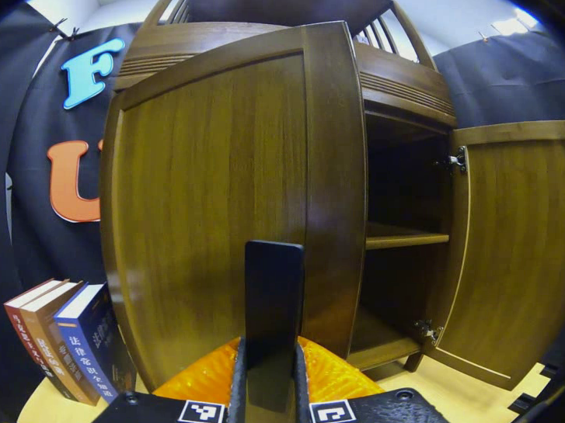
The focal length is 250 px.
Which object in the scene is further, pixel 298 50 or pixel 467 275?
pixel 467 275

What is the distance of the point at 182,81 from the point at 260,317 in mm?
193

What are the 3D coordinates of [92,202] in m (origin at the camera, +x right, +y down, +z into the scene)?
(-0.557, -0.045, 0.577)

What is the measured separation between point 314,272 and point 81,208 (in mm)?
757

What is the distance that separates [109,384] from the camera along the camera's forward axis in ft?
0.755

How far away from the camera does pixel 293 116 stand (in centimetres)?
12.9

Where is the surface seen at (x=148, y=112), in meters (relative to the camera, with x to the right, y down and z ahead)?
(-0.116, -0.103, 0.182)

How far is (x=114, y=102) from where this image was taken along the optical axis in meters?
0.209

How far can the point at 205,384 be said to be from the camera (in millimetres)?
71

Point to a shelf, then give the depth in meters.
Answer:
(406,238), 0.337 meters

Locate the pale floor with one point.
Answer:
(462, 404)

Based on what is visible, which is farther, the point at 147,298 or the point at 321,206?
the point at 147,298

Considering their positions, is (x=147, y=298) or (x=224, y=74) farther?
(x=147, y=298)

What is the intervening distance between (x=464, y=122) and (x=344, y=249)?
429 millimetres

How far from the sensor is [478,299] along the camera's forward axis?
294 mm

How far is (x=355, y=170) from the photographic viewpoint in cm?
11.2

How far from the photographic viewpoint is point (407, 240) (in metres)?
0.335

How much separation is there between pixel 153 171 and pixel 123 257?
10.8 cm

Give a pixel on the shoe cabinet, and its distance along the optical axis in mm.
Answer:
(399, 87), 315 mm

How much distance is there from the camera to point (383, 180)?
0.572 metres
